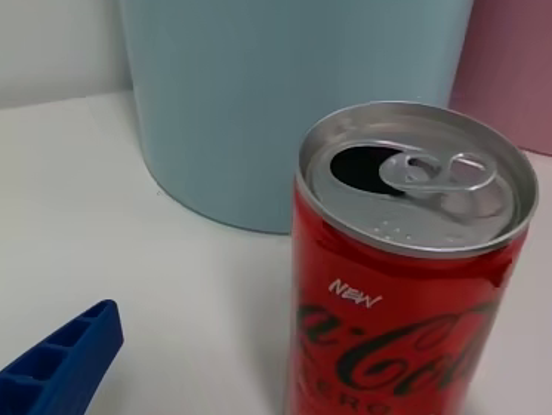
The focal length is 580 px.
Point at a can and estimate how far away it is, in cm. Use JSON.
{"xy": [404, 252], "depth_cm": 10.7}
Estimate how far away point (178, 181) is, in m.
0.254
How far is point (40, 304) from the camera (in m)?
0.212
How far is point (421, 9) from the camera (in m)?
0.209
